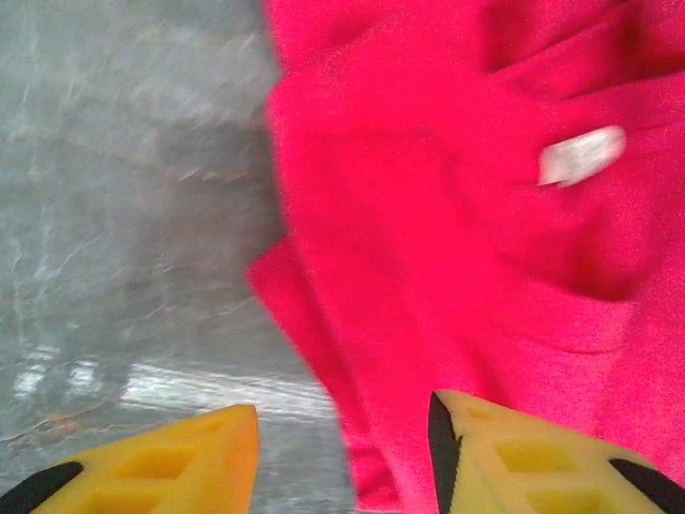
How far should the end effector advance along its axis to be level with the fabric at (429, 270)? Tell me briefly. -> Approximately 2.7 inches.
Tell the distance of the fingers tips to the small white tag. Tell me briefly. -> I'd put it at 4.9 inches.
left or right of the gripper, the fabric at (429, 270)? Tell me briefly. -> The answer is right.
